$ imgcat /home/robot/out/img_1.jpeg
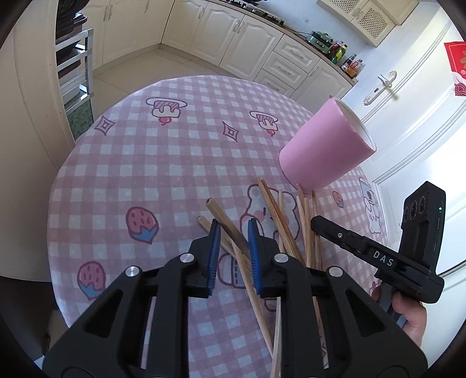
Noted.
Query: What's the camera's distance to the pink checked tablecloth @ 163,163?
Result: About 163 mm.
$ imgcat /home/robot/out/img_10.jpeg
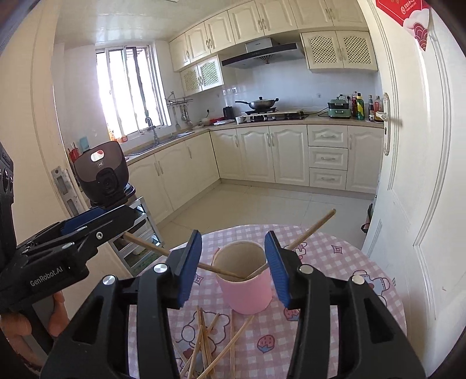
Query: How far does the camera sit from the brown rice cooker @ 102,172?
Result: About 677 mm.
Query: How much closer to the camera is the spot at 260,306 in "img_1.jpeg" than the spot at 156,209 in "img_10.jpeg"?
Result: 1537 mm.
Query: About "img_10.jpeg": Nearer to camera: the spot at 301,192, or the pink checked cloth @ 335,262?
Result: The pink checked cloth @ 335,262.
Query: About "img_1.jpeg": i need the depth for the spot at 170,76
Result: About 1340 mm.
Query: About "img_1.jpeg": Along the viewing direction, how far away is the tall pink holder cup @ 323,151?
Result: About 175 mm.
